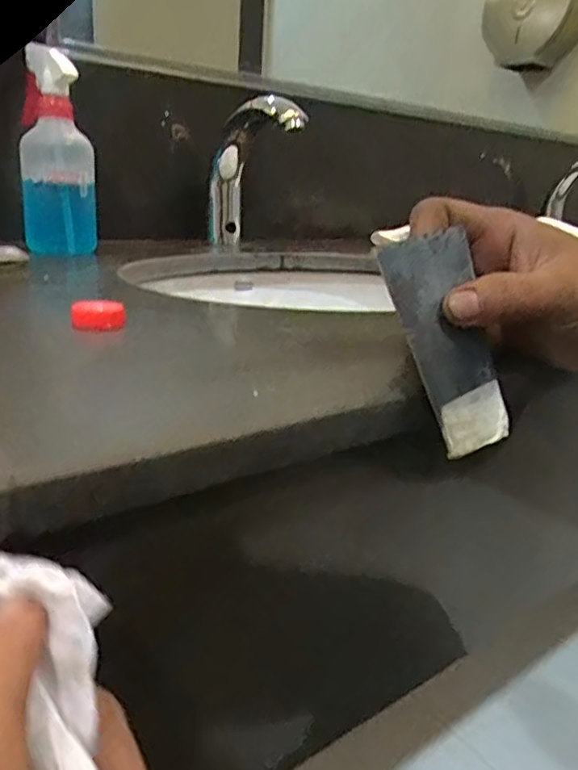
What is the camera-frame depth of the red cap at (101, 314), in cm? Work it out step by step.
Edge pixels: (70, 315), (126, 316)
Real span across the view ≈ 3.2 cm
Span in pixels = √((126 − 70)² + (316 − 315)²) = 56 px
Focal length ≈ 610 px
Depth = focal length × real span / span in pixels = 610 × 3.2 / 56 = 34.9 cm
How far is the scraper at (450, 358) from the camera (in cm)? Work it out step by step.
Edge pixels: (413, 237), (484, 448)
Real span across the view ≈ 10.2 cm
Span in pixels = √((484 − 413)² + (448 − 237)²) = 223 px
Depth = focal length × real span / span in pixels = 610 × 10.2 / 223 = 27.9 cm
